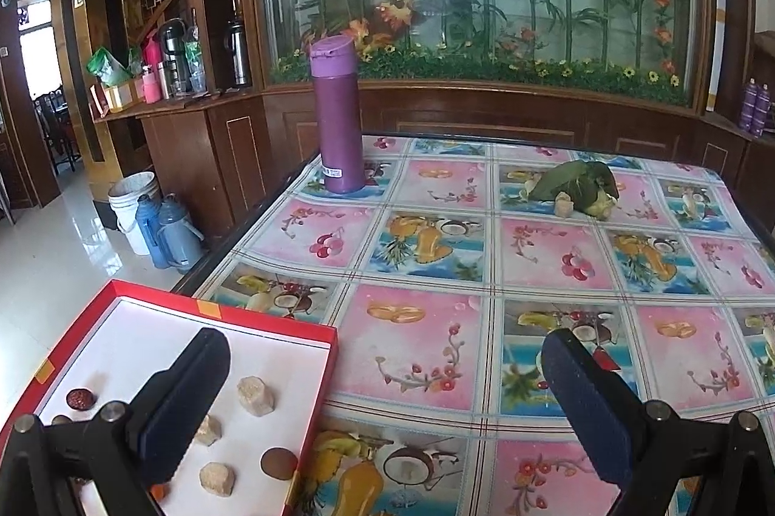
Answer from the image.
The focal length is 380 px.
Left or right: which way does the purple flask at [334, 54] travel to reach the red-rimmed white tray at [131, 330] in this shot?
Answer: left
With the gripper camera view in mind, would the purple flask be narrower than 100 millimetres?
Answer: Yes
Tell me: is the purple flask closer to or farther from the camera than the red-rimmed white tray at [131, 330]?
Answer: farther
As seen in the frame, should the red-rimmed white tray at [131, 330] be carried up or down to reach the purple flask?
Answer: up
